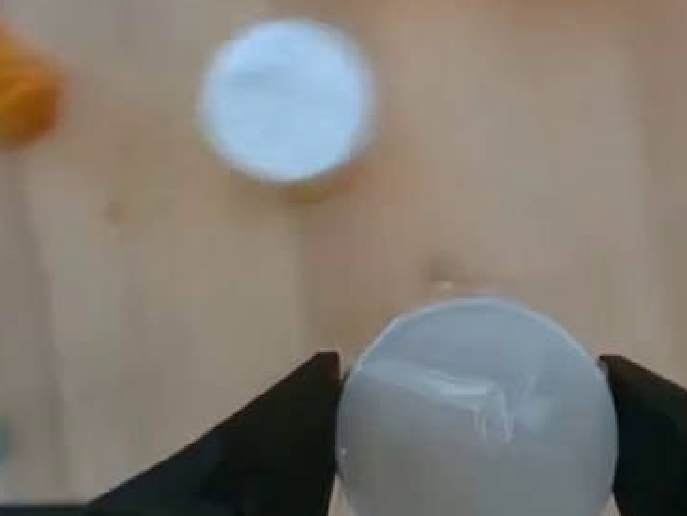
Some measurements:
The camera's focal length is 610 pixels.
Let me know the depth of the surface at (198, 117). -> 236 millimetres
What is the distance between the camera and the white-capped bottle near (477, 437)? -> 89 millimetres
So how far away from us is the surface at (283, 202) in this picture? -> 234 millimetres
